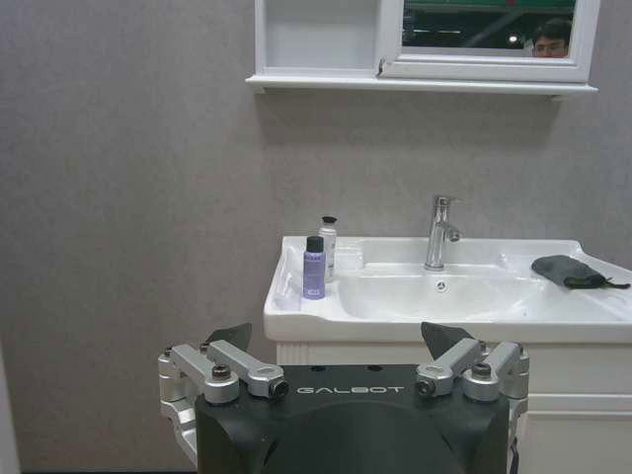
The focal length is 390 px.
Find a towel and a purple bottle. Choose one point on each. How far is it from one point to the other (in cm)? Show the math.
Towel: at (567, 271), depth: about 88.2 cm
Purple bottle: at (314, 268), depth: about 76.0 cm
Gap across the image: about 57.7 cm
Depth gap = 88.2 - 76.0 = 12.2 cm
Total distance = sqrt(gap across the image^2 + depth gap^2) = sqrt(57.7^2 + 12.2^2) = 59.0 cm
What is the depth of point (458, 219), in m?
1.048
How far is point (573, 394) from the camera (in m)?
0.645
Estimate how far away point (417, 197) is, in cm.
103.5
